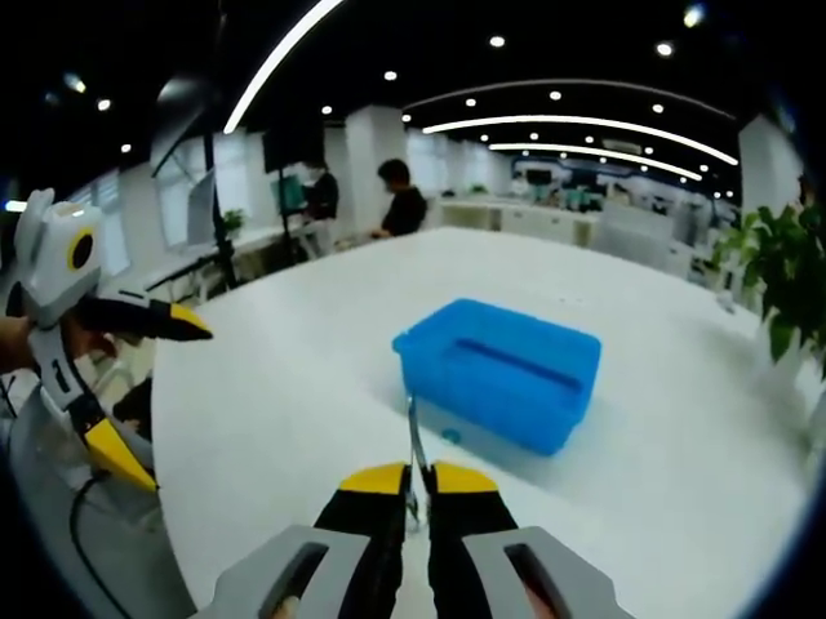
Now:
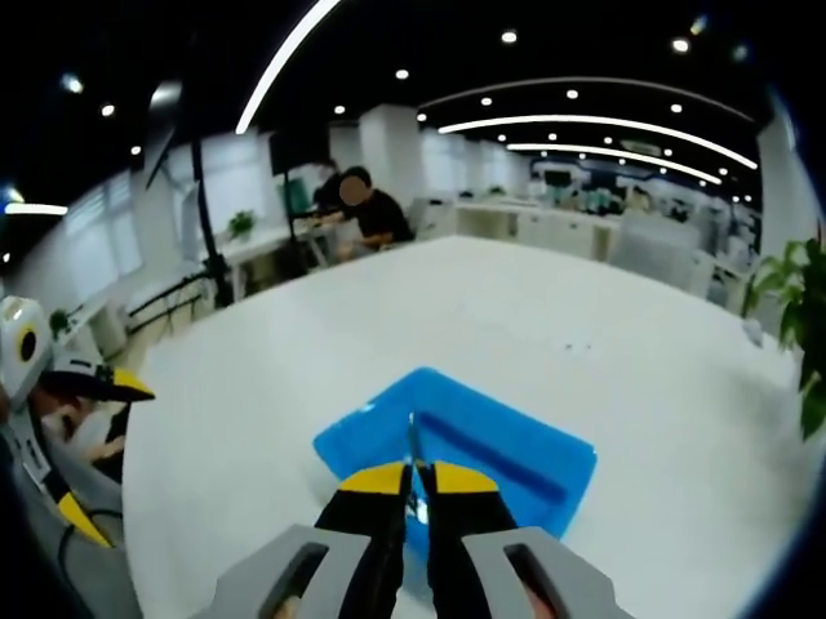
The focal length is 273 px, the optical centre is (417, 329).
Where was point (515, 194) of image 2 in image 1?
[497, 192]
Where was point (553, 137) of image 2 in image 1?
[534, 137]
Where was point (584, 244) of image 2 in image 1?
[565, 237]
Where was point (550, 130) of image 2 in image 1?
[532, 130]
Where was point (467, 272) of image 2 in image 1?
[467, 254]
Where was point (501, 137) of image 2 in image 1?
[484, 137]
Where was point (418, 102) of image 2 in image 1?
[404, 103]
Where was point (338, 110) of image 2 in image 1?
[326, 110]
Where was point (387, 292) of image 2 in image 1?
[400, 268]
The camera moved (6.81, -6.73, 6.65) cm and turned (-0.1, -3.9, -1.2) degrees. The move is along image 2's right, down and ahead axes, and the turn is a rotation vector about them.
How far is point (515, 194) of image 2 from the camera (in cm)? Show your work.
In image 1: (497, 192)
Lens distortion: too large to triangulate
Depth ≈ 513.0 cm
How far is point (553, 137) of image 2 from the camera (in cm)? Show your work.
In image 1: (534, 137)
Lens distortion: too large to triangulate
Depth ≈ 386.9 cm
